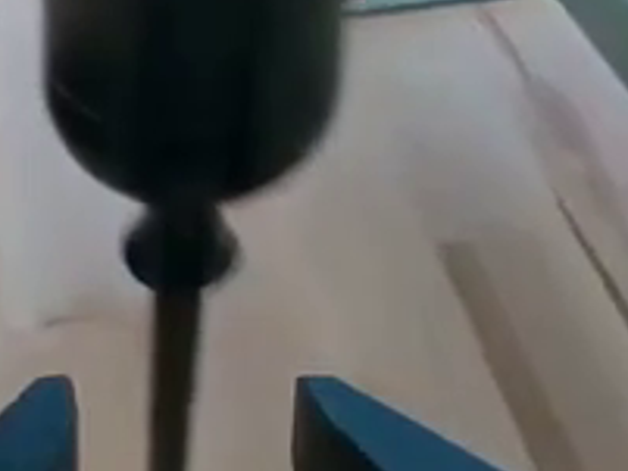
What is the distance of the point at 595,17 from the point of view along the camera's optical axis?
7.32 inches

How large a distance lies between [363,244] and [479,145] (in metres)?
0.061

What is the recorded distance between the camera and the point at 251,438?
0.268 metres

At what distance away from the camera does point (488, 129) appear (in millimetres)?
360

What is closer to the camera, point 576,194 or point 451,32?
point 576,194

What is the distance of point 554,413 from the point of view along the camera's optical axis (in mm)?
286

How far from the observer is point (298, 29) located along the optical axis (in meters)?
0.079

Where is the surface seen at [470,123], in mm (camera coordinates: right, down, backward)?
(50, -38, -360)

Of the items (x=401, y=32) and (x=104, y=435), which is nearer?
(x=104, y=435)

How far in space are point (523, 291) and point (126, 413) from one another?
0.122 metres

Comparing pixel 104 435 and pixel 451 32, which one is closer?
pixel 104 435

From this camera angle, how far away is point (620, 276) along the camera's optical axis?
0.321m

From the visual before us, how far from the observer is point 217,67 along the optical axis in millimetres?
78

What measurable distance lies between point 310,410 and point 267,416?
175 mm

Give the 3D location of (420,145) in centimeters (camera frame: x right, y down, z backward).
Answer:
(3.3, -3.0, -35.0)

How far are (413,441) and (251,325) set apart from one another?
203 mm

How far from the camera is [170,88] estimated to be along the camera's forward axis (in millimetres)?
79

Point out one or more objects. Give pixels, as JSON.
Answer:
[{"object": "stem", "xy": [173, 438]}]
